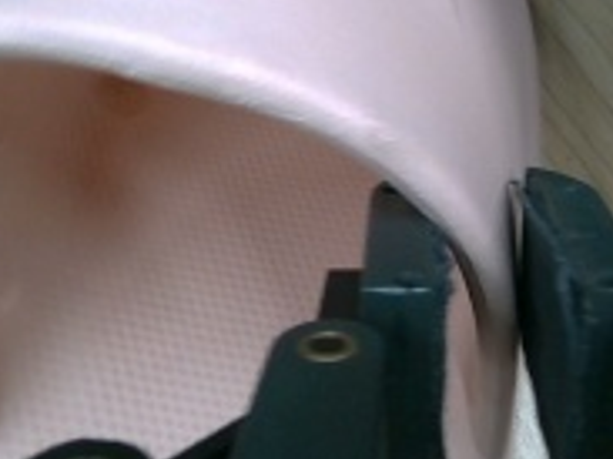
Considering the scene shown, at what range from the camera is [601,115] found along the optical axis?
16.3 centimetres

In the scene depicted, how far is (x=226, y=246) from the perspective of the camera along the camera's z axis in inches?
6.16

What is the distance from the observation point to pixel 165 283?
15.2cm

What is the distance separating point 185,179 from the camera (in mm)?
166

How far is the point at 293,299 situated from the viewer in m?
0.149

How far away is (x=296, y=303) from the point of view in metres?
0.148

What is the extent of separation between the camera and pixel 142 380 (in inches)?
5.49

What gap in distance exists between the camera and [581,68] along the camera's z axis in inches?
6.62
